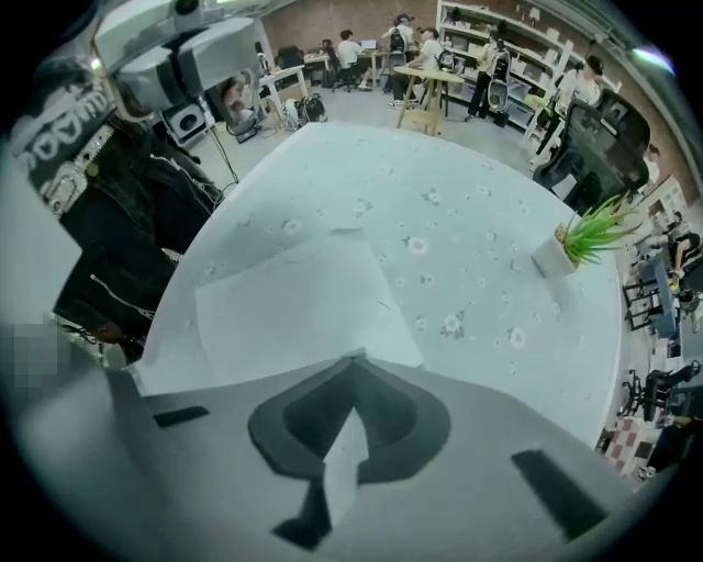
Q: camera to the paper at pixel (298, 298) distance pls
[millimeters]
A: I'd estimate 162 millimeters.
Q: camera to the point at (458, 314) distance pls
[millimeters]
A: I'd estimate 140 millimeters.
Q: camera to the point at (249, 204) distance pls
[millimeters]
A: I'd estimate 215 millimeters.
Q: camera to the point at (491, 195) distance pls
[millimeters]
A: I'd estimate 182 millimeters.
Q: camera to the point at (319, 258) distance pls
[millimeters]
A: I'd estimate 174 millimeters.
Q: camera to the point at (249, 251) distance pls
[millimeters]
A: I'd estimate 186 millimeters.
